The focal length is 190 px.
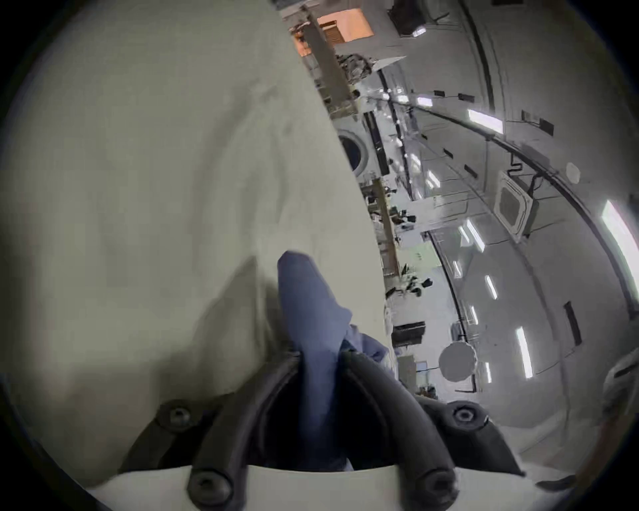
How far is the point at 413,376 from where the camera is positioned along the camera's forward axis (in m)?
2.818

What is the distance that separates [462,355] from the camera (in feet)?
8.979

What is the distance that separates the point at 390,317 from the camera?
33.63 inches

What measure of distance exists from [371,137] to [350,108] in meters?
0.286

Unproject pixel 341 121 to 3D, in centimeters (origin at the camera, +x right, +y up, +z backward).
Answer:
(16.1, 101.3, -118.8)

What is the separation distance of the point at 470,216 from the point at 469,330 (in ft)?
16.948

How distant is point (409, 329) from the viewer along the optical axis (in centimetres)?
586.5

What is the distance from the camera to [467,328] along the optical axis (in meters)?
6.674

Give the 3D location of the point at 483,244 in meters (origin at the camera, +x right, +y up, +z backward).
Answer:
(4.585, 0.319, -4.028)

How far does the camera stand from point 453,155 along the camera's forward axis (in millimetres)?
6787

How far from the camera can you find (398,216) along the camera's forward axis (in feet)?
14.760

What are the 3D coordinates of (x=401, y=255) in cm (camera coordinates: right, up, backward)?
(251.8, 2.3, -554.1)

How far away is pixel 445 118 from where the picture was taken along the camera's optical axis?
156.06 inches

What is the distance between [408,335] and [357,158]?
6696 mm

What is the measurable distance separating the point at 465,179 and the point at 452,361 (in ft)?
26.172

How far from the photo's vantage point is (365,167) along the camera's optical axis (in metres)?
1.463
